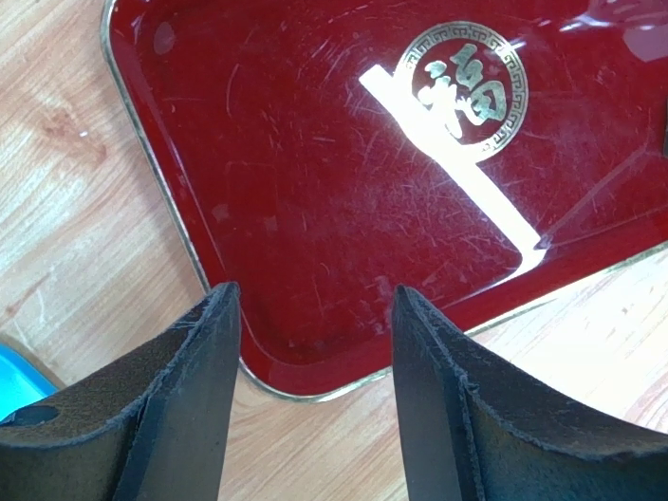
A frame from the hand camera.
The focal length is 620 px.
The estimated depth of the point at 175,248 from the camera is 23.2 centimetres.
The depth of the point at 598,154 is 25.4 centimetres.
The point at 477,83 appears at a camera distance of 24.4 centimetres.
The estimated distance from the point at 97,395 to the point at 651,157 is 24.8 centimetres.
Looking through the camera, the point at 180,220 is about 22.9 centimetres away.
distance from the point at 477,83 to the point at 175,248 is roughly 13.5 centimetres
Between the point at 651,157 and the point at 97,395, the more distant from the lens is the point at 651,157.
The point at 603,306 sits 26.4 centimetres from the camera.
